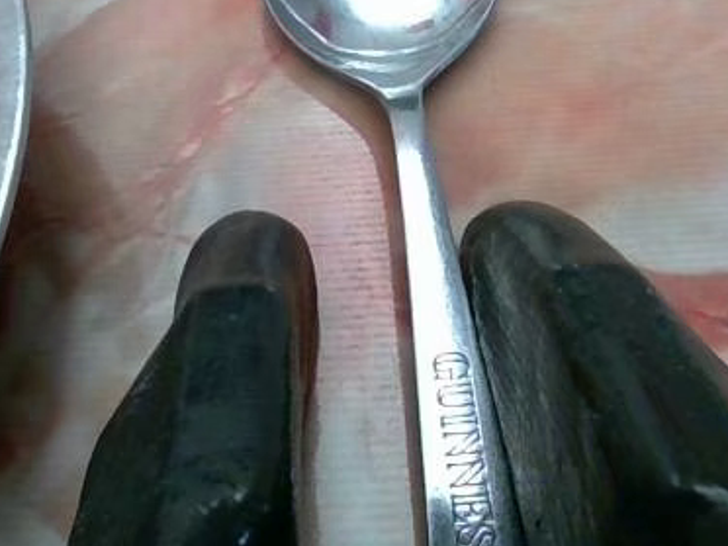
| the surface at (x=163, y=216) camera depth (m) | 0.114 |
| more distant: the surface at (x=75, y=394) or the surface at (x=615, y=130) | surface at (x=615, y=130) |
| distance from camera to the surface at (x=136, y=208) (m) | 0.114 |
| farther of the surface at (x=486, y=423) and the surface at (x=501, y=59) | surface at (x=501, y=59) |
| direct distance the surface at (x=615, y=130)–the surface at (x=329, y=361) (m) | 0.058 |
